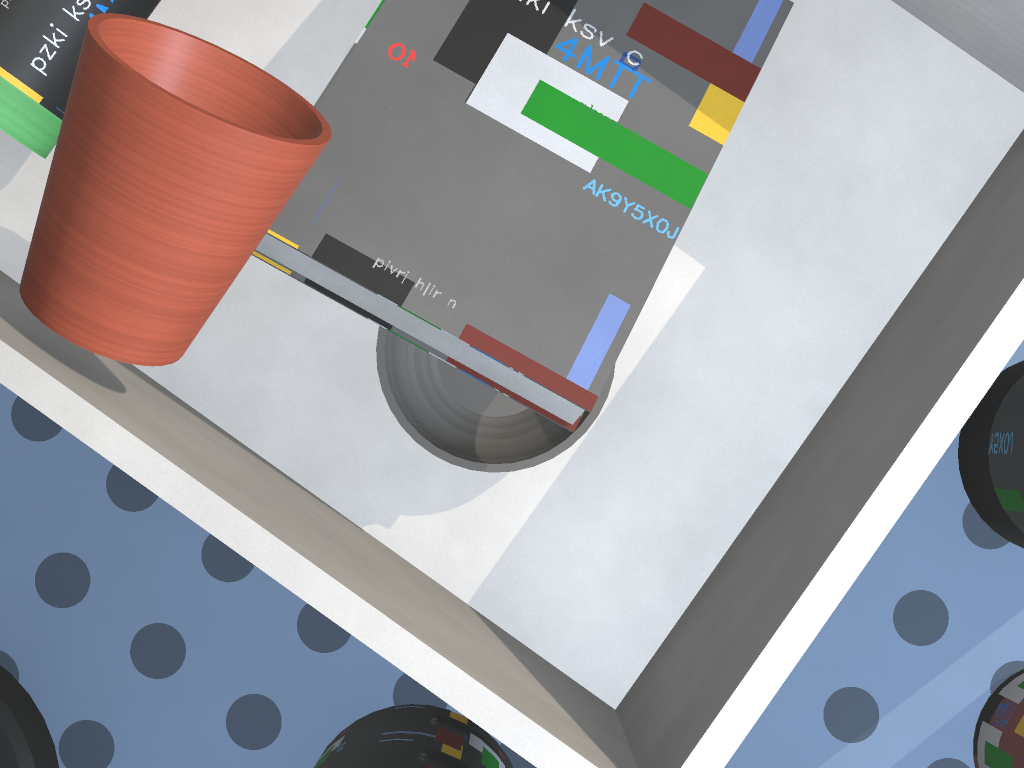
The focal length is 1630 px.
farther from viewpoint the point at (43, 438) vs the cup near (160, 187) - the point at (43, 438)
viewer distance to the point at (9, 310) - 52.2 centimetres
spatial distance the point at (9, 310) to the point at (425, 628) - 17.3 centimetres
